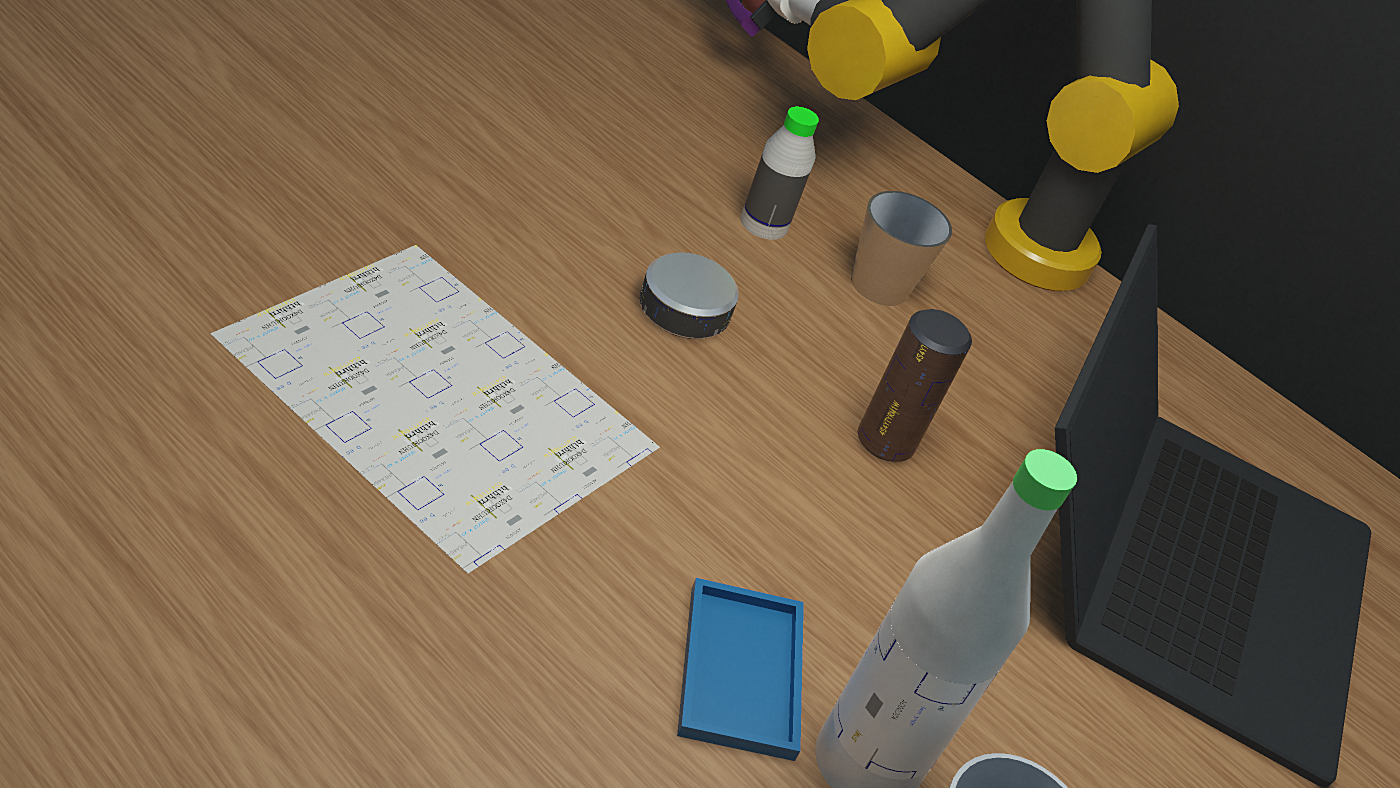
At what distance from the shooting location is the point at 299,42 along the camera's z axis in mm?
1410

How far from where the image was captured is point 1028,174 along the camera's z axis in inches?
64.73

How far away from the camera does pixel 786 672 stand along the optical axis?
998mm

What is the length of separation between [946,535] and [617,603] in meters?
0.297

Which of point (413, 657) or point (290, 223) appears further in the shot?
point (290, 223)

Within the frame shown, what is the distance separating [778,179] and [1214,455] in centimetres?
48.0

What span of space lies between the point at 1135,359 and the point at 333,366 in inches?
26.09

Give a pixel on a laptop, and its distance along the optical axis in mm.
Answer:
(1202, 558), 1187 mm

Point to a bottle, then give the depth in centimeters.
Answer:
(942, 640), 81.9 centimeters

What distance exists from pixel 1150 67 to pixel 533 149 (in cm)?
59.9

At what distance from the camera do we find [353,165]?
1.290m

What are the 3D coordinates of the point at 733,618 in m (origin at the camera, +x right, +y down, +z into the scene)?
(0.024, 0.164, 1.021)

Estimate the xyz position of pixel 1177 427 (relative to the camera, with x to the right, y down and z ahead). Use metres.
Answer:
(0.447, 0.031, 1.310)

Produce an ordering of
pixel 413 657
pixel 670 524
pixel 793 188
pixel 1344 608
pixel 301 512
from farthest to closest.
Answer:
pixel 793 188 → pixel 1344 608 → pixel 670 524 → pixel 301 512 → pixel 413 657

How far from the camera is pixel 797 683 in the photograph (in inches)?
38.65

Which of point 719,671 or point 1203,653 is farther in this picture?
point 1203,653

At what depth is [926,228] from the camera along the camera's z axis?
1.349 meters

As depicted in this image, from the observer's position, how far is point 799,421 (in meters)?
1.197

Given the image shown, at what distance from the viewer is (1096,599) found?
3.672 ft
